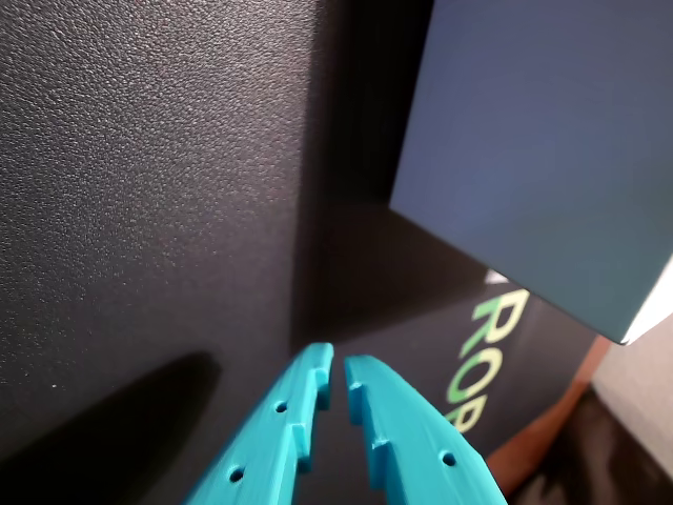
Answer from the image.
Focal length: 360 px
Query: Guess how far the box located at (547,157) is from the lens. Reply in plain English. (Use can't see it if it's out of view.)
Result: The camera is 8.8 cm from the box located at (547,157).
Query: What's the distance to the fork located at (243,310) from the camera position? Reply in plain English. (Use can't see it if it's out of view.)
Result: can't see it
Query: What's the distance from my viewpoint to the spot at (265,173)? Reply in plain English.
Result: 10.5 cm or so.
